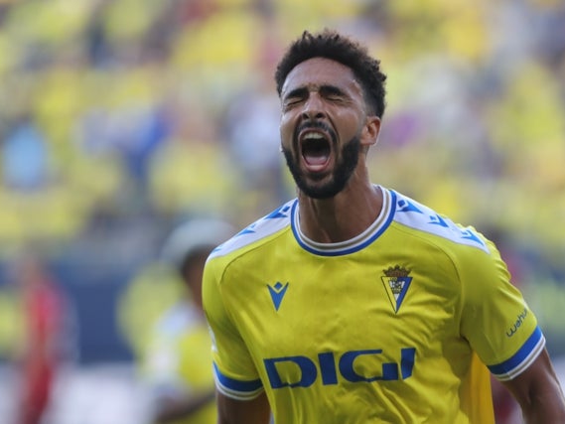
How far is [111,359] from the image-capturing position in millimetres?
24709

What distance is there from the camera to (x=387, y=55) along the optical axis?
101ft

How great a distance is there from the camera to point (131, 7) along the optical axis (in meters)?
32.1

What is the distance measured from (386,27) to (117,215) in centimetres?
581

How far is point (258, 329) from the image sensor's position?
7884 millimetres

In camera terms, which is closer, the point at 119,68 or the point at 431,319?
the point at 431,319

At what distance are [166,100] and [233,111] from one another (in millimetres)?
841

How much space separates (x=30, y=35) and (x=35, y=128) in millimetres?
2575

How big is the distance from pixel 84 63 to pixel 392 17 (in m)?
3.77

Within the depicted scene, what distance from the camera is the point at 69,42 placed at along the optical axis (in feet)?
104

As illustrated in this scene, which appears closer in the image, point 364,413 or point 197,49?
point 364,413

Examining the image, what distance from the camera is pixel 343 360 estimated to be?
7.56 metres

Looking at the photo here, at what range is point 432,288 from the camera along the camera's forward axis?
7597 mm

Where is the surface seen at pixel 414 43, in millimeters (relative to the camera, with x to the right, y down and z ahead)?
(1574, -2012, 30952)

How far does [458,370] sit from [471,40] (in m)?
23.0

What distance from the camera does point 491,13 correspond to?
31050 mm

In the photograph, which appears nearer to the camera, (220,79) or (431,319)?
(431,319)

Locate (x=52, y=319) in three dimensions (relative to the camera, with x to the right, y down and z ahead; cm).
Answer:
(-204, 95, 2306)

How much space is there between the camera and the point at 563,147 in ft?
93.1

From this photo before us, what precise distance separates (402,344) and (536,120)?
21.6m

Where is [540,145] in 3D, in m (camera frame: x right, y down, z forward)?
(2.83, -0.73, 28.47)
